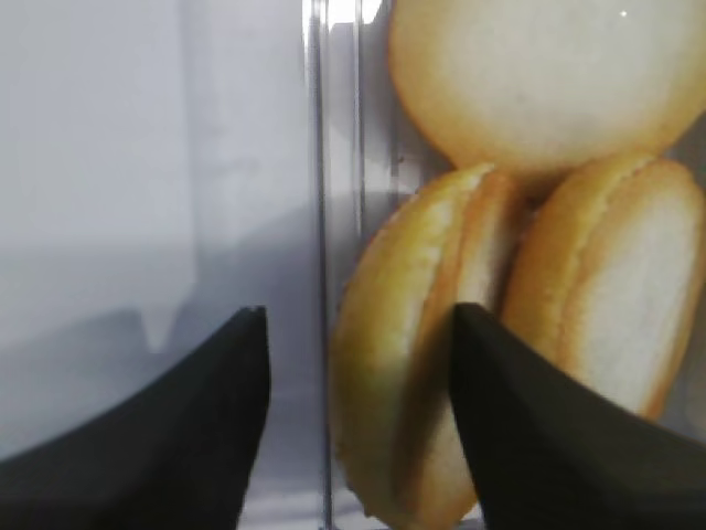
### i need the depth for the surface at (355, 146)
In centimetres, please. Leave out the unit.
17.4

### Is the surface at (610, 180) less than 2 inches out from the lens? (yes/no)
No.

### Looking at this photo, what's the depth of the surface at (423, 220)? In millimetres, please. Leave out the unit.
115

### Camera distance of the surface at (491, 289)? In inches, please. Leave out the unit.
5.2

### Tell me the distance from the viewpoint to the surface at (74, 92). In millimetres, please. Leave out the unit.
163

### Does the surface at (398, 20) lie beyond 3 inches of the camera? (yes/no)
Yes.

